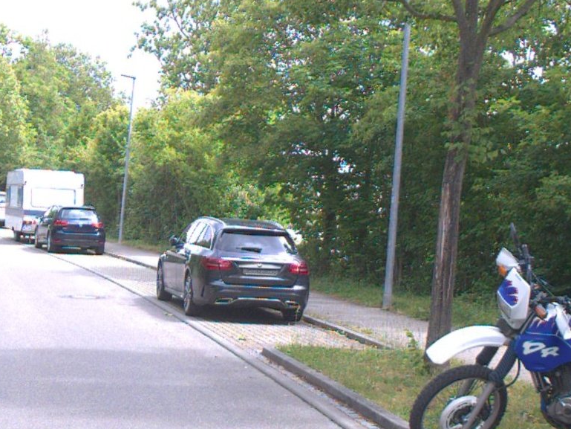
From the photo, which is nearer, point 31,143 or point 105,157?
point 105,157

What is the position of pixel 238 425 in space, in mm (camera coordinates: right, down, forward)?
(-354, 1504, 8986)

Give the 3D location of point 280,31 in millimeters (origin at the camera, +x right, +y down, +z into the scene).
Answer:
(-136, -3961, 27449)

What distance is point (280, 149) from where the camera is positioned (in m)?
27.6

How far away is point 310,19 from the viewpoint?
43.1 feet

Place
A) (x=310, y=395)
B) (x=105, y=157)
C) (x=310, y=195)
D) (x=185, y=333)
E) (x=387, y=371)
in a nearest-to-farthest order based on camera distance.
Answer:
(x=310, y=395) → (x=387, y=371) → (x=185, y=333) → (x=310, y=195) → (x=105, y=157)

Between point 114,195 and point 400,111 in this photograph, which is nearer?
point 400,111

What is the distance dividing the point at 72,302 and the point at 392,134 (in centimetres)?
693

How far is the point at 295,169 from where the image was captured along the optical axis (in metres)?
27.6

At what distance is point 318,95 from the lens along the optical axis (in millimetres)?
26052

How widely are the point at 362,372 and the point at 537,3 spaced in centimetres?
392

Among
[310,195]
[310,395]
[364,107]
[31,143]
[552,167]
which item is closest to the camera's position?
[310,395]

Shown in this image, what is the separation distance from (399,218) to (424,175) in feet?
10.3

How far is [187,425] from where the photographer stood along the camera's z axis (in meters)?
8.90

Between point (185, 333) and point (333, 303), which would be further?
point (333, 303)

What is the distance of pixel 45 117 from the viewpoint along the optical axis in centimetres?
7550

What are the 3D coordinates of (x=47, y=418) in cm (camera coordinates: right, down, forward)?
(-181, 149, 904)

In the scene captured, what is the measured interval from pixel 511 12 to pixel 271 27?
618 inches

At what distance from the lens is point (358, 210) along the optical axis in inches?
1058

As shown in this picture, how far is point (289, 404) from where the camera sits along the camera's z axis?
10.1m

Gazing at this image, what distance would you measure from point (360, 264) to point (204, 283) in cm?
999

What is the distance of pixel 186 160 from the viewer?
37.2 metres

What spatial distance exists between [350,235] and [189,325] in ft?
34.1
